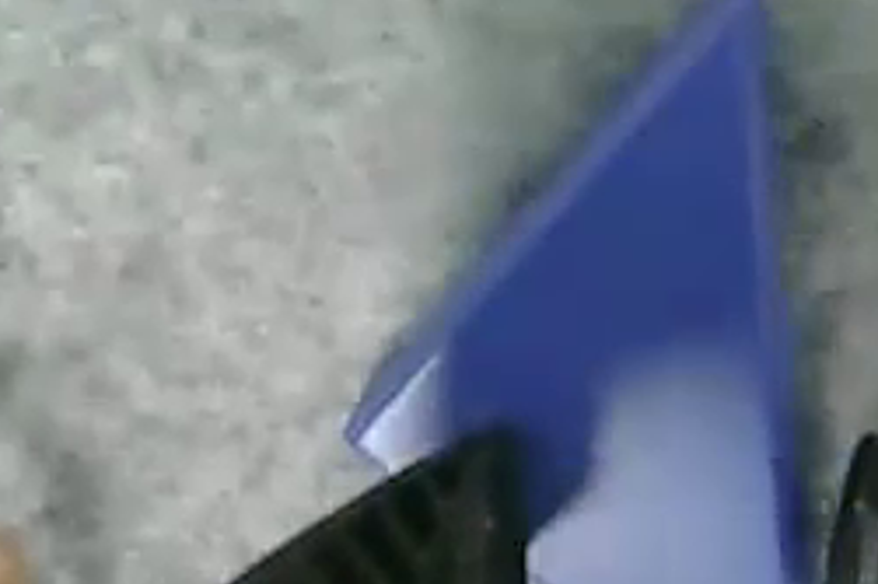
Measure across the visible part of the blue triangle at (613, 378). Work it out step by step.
Real span ≈ 3.4 cm
Opposite edges: (366, 398), (791, 365)
Span in the image = √((791 - 366)² + (398 - 365)²) = 426 px
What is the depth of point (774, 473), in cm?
11.7
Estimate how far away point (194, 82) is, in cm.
11.8
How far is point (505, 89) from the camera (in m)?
0.117
